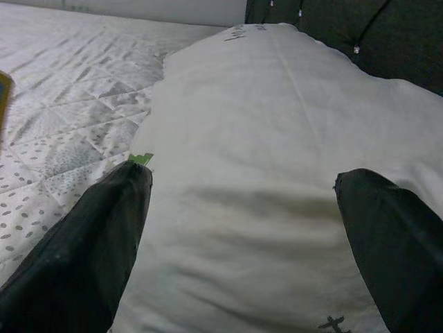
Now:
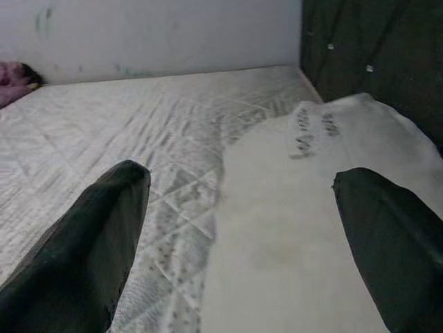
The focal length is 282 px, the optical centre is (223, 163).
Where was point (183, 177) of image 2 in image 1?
[121, 87]
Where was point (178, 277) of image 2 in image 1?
[109, 150]
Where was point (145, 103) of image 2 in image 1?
[84, 32]
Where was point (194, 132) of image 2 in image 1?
[135, 60]
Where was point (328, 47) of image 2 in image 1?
[270, 4]
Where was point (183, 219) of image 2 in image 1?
[119, 115]
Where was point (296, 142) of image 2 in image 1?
[231, 34]
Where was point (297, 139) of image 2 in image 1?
[232, 33]
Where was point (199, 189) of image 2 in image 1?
[136, 97]
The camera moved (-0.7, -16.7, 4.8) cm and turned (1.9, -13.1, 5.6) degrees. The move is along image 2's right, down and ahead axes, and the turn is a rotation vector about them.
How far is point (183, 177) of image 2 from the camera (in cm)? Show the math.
Same point in image 1: (121, 87)
Lens distortion: small
Without the rotation = (121, 87) rotated by (-1.9, 13.1, -5.6) degrees = (184, 107)
Shift in y = 107 - 177 = -70 px
Pixels from centre = 107 - 163 = -56 px
Depth = (focal length · move down - pixels from centre · move ahead) / shift = (282 · (-16.7) - (-56) · 4.8) / (-70) = (-4709.4 - (-268.8)) / (-70) = -4440.6 / (-70) = 63.4 cm
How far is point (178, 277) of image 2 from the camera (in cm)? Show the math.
Same point in image 1: (109, 150)
Lens distortion: small
Without the rotation = (109, 150) rotated by (-1.9, 13.1, -5.6) degrees = (179, 167)
Shift in y = 167 - 277 = -110 px
Pixels from centre = 167 - 163 = 4 px
Depth = (focal length · move down - pixels from centre · move ahead) / shift = (282 · (-16.7) - 4 · 4.8) / (-110) = (-4709.4 - 19.2) / (-110) = -4728.6 / (-110) = 43.0 cm
